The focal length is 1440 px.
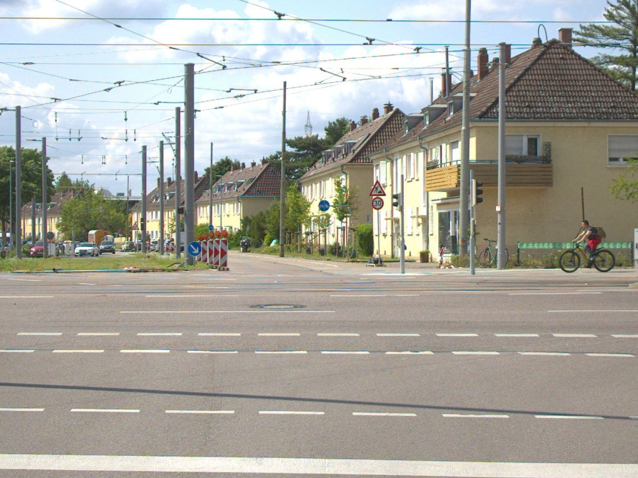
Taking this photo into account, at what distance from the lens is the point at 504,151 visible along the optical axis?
63.0 m

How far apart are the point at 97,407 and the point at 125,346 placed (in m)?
4.52

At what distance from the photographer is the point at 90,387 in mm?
12312

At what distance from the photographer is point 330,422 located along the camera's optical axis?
35.1 ft

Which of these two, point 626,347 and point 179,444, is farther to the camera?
point 626,347

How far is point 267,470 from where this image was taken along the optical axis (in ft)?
28.6

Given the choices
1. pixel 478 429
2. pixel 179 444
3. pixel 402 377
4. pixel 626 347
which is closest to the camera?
pixel 179 444

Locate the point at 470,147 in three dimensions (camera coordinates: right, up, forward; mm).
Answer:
(6978, 4190, 66648)

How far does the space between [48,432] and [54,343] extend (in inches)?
241

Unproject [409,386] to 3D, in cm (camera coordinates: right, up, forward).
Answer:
(81, -130, 1284)

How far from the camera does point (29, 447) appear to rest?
9.25 m

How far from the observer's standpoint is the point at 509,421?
1093 cm

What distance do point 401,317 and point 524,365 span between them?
4879mm

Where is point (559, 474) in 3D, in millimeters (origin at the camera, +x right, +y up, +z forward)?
(1462, -1417, 8768)

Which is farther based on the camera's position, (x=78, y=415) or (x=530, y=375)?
(x=530, y=375)

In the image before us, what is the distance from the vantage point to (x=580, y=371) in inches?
557

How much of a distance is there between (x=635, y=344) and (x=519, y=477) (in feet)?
26.7

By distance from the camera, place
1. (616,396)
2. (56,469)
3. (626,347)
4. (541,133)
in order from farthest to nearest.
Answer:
(541,133)
(626,347)
(616,396)
(56,469)

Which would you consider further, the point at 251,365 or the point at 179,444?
the point at 251,365

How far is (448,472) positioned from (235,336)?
27.0 ft

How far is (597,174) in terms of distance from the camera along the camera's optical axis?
63.5 meters

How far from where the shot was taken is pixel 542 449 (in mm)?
9662

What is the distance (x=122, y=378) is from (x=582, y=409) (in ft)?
13.6
